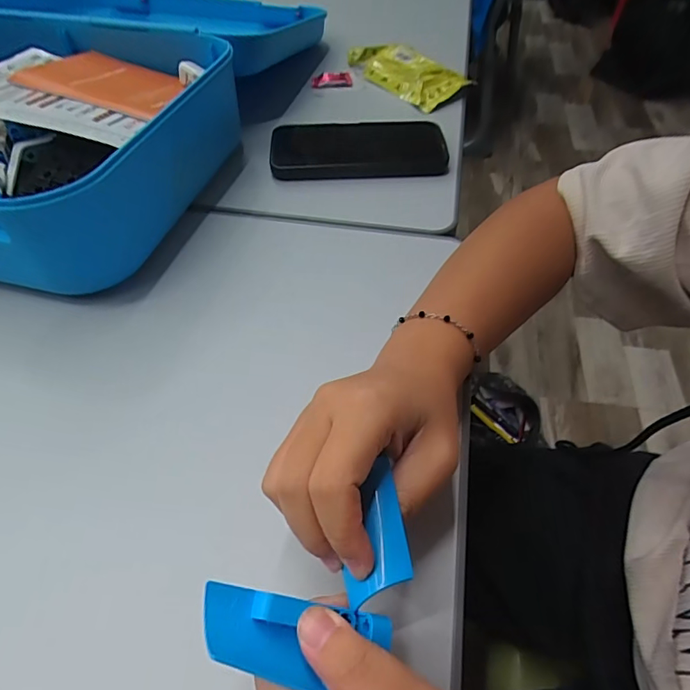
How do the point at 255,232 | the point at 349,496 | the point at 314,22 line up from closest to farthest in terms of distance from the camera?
the point at 349,496 < the point at 255,232 < the point at 314,22

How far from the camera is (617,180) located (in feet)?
1.049

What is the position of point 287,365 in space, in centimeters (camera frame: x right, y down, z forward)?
(-6.2, 2.3, 51.1)

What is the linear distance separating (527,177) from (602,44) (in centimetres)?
84.5

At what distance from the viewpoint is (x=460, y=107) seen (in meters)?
0.540

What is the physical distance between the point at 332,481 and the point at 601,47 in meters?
2.255

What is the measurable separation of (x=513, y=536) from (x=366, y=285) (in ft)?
0.874

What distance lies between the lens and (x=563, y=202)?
343mm

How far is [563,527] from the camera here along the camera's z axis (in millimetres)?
418

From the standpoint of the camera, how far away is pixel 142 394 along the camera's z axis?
0.492 m

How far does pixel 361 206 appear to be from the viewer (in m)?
0.463

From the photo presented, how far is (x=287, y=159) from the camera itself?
0.465 meters

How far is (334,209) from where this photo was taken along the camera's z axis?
1.518 ft

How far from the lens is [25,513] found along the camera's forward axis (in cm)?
46.9

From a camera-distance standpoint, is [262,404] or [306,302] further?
[262,404]

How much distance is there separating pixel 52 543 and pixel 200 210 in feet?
1.213

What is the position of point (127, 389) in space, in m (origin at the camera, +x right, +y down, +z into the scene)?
(-0.224, 0.046, 0.486)

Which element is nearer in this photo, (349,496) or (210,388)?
(349,496)

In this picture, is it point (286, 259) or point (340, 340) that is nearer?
point (286, 259)

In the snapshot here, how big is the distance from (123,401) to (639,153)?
498mm

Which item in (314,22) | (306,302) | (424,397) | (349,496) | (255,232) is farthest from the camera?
(314,22)

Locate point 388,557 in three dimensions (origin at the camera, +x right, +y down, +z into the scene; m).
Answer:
(0.017, 0.085, 0.189)

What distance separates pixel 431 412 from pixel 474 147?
4.971ft
